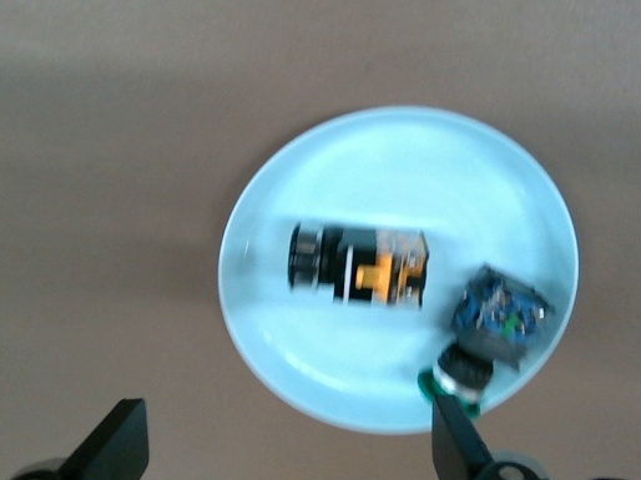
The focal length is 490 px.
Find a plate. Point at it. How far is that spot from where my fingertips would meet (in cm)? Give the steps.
Where the fingertips would meet: pixel (292, 406), depth ~ 16.4 cm
Plate: pixel (432, 171), depth ~ 24.6 cm
Ahead = object depth - fingertip depth = 24.6 - 16.4 = 8.2 cm
Right of the fingertips ~ 6.6 cm
Down from the fingertips ~ -8.9 cm
Straight-line distance = sqrt(ahead**2 + right**2 + down**2) = sqrt(8.2**2 + 6.6**2 + (-8.9)**2) = 13.8 cm
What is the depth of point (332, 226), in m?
0.258
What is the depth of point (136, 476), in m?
0.142
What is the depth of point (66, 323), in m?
0.290
